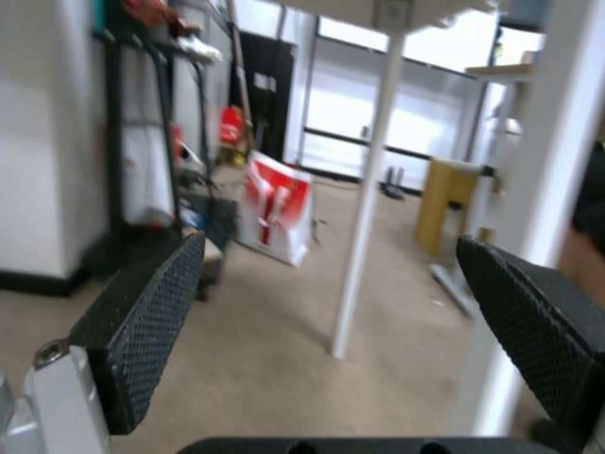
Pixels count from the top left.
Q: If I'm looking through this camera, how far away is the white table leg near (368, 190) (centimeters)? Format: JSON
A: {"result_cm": 80.0}
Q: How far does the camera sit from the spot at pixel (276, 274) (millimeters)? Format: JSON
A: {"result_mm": 1299}
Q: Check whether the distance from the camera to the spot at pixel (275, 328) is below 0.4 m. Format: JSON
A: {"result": false}
